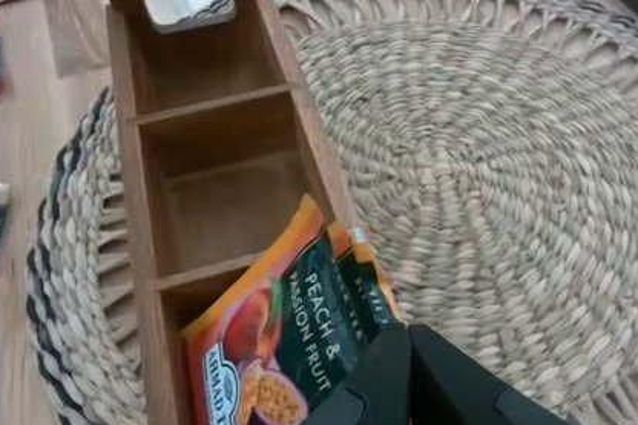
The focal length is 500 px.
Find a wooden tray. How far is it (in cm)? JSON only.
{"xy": [226, 151], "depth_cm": 22.7}
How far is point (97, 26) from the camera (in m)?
0.312
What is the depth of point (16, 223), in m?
0.238
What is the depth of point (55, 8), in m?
0.320
